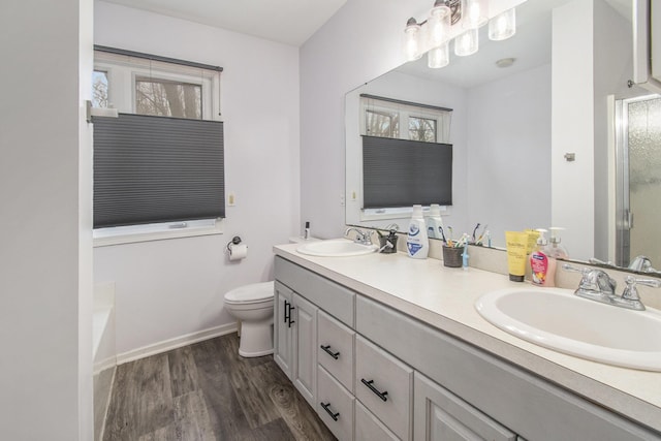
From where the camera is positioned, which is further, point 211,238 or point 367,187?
point 211,238

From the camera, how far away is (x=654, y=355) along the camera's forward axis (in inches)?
23.0

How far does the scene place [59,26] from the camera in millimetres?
761

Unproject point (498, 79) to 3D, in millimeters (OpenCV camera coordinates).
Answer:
(752, -634, 1331)

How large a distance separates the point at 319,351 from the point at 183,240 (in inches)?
62.4

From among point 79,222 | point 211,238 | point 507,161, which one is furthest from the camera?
point 211,238

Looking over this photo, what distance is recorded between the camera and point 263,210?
2.78 meters

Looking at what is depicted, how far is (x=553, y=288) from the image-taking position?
3.34 ft

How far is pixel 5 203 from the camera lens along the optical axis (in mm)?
735

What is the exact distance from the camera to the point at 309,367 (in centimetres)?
158

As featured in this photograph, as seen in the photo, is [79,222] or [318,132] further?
[318,132]

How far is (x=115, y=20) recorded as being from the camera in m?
2.13

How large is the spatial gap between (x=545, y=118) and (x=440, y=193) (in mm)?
583

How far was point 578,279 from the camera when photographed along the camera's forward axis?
1019 millimetres

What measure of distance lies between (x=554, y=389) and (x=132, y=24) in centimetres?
306

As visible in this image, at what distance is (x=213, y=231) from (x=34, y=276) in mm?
1811

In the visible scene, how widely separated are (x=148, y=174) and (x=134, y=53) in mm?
878

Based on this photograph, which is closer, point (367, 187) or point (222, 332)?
point (367, 187)

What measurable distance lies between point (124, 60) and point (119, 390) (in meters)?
2.28

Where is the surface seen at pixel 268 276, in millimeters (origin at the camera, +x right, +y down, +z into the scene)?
(-595, 531, 2828)

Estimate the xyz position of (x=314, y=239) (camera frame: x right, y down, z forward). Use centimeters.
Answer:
(-14, 17, 268)

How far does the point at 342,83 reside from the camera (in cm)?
230

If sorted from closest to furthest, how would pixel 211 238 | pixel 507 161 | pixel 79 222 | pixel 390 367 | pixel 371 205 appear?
pixel 79 222, pixel 390 367, pixel 507 161, pixel 371 205, pixel 211 238
